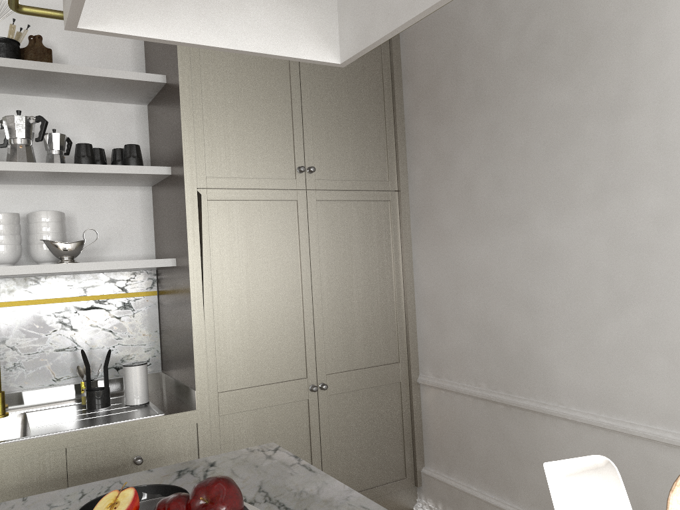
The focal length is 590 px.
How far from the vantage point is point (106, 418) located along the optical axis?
2.17m

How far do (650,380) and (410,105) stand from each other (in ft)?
5.10

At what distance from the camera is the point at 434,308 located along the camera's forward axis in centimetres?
263

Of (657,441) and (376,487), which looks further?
(376,487)

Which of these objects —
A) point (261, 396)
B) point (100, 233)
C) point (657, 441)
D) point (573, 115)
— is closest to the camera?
point (657, 441)

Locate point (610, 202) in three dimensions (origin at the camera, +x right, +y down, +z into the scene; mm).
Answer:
(851, -166, 1852)

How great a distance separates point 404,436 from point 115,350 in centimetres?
135

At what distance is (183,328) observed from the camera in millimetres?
2326

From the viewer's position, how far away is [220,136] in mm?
2335

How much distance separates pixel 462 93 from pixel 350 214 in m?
0.70

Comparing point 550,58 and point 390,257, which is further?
point 390,257

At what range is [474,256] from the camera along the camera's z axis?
7.85ft

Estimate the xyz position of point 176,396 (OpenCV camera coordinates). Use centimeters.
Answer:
(-68, 59, 246)

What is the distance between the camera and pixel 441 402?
2611 millimetres

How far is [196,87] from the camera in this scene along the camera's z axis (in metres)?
2.28

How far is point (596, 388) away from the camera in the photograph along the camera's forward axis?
6.32ft

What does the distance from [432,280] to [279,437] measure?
94 cm

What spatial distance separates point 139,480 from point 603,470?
1106mm

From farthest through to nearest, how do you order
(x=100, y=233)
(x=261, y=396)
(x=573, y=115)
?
(x=100, y=233) > (x=261, y=396) > (x=573, y=115)

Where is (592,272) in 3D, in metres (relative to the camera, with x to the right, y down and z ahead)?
(0.82, 0.06, 1.92)

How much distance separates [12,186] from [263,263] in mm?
1075

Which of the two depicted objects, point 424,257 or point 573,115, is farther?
point 424,257

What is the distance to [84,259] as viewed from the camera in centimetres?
254
